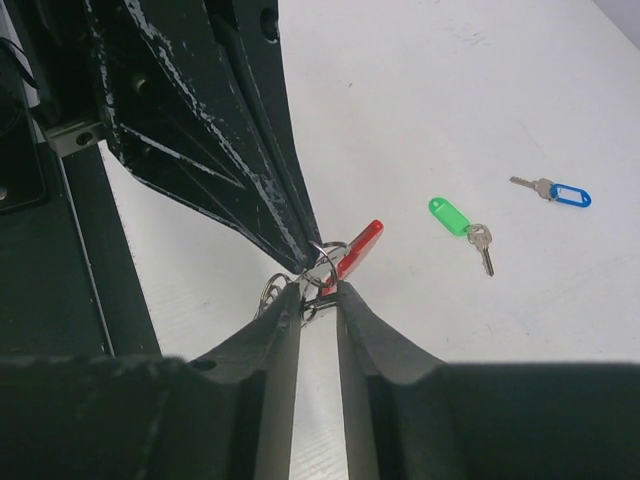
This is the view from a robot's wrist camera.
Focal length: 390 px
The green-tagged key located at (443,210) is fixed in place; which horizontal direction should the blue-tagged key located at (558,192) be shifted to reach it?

Left

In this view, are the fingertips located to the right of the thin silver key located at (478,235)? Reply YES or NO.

NO

